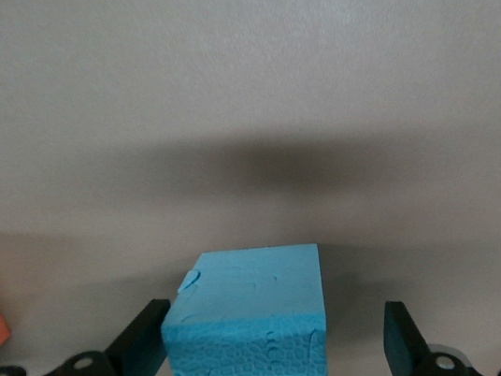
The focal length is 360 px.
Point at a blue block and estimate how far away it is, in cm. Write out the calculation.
Position in the image: (244, 326)
Opposite edges: (162, 323), (324, 318)
Size in pixels = sqrt((324 - 162)**2 + (323 - 318)**2) = 162 px
Real size ~ 5.7 cm
Distance from the camera = focal length * real size / size in pixels = 360 * 5.7 / 162 = 12.7 cm
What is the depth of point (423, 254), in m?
0.188
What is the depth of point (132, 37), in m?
0.160
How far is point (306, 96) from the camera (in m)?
0.168
